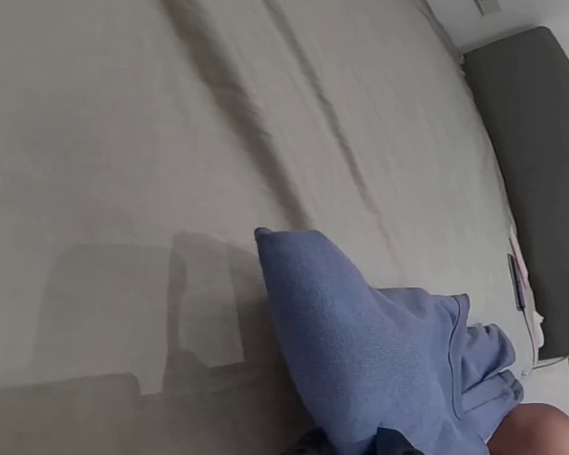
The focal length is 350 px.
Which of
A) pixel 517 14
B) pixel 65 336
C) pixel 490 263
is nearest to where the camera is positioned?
pixel 65 336

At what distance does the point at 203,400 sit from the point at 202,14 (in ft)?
0.65

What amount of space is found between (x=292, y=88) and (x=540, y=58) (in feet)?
5.28

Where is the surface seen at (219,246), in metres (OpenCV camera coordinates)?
(-0.029, 0.008, 0.152)

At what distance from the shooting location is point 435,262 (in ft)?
1.13

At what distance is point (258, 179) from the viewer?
0.18 metres

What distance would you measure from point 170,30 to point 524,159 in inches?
56.38

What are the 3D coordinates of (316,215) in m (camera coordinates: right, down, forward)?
(0.019, -0.007, 0.208)

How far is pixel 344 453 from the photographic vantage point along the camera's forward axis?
0.259ft

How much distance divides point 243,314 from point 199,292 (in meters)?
0.02

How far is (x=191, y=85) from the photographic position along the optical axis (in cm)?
16.5

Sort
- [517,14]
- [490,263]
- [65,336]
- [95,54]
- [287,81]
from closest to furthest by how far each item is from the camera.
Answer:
[65,336]
[95,54]
[287,81]
[490,263]
[517,14]

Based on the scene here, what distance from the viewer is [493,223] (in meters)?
0.73

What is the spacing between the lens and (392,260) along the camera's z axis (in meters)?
0.27

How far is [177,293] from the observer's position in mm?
131

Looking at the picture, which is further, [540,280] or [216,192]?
[540,280]

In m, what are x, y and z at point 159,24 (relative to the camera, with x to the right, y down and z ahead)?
(-0.068, -0.105, 0.157)

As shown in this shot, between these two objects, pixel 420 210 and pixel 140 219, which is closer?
pixel 140 219

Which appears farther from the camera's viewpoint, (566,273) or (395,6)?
(566,273)

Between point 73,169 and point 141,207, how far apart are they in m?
0.03

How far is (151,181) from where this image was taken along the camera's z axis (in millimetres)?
136

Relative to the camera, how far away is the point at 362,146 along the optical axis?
28.7 centimetres

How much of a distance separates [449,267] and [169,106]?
354 mm
